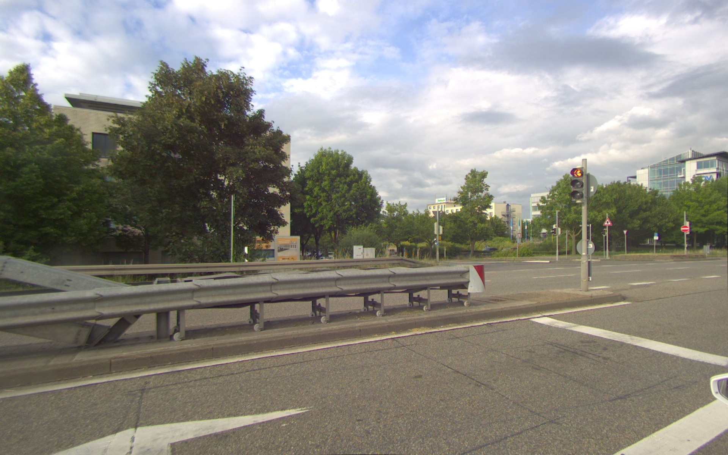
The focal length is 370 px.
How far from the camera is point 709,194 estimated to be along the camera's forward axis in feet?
201

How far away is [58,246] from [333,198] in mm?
25582

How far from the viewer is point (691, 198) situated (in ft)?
210

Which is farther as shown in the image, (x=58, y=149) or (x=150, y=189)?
(x=58, y=149)

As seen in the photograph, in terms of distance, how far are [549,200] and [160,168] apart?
5043 cm

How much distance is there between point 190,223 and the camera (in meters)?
16.4

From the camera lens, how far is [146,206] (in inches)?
601

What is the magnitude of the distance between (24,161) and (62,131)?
7.77 feet

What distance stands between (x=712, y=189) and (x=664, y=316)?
8209cm

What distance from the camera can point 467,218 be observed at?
181 ft

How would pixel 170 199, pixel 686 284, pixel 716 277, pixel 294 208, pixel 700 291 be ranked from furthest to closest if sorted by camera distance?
pixel 294 208, pixel 170 199, pixel 716 277, pixel 686 284, pixel 700 291

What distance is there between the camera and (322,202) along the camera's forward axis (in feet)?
137

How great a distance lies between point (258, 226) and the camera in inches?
748

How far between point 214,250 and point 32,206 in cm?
1120

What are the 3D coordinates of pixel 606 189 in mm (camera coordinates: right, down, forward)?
(34611, -5609, 53839)

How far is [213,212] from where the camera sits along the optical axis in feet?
53.9

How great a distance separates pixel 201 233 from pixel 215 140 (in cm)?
399

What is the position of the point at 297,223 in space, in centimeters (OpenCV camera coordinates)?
(-958, -85, 5175)

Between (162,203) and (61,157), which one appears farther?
(61,157)

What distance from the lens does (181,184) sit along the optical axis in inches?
608

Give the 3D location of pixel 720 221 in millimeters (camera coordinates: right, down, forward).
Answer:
(59411, -1392, 62617)

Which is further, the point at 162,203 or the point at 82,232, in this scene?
the point at 82,232

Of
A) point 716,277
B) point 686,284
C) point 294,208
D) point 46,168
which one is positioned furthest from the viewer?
point 294,208
